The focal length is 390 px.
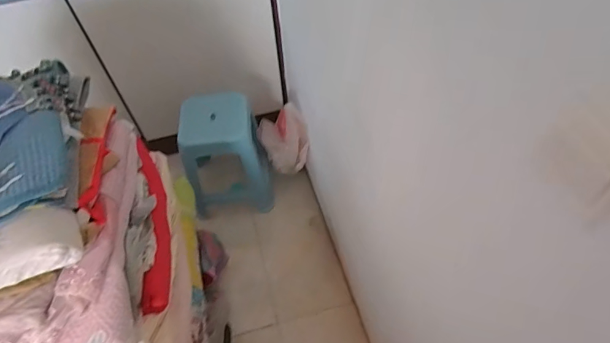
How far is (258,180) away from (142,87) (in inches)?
29.40

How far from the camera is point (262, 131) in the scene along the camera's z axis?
1.787 metres

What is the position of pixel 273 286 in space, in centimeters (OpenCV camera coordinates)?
(-13.5, 48.9, 165.6)

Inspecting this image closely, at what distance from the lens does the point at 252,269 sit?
173.8 centimetres

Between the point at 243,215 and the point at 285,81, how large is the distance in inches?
26.83

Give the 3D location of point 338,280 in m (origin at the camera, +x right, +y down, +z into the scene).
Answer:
(0.134, 0.441, 1.581)

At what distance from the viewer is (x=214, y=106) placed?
1575 mm

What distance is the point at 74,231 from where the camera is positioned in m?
0.786

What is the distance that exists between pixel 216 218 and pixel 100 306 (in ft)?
3.362

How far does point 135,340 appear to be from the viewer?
85.2cm

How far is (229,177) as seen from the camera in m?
1.782

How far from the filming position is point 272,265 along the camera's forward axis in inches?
68.71

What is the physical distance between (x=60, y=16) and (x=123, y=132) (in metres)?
0.750

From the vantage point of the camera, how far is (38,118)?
828 mm

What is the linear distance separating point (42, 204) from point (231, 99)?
3.108 feet

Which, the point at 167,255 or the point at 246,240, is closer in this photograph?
the point at 167,255

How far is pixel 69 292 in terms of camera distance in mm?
792

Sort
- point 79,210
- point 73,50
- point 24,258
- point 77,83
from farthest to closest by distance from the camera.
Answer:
point 73,50, point 77,83, point 79,210, point 24,258

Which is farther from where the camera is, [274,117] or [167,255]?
[274,117]

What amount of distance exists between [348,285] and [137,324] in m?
0.865

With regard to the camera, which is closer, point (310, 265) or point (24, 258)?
point (24, 258)

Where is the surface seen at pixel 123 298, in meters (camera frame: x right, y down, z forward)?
(-0.382, 0.266, 0.816)

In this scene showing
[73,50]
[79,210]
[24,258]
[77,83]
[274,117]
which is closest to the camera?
[24,258]
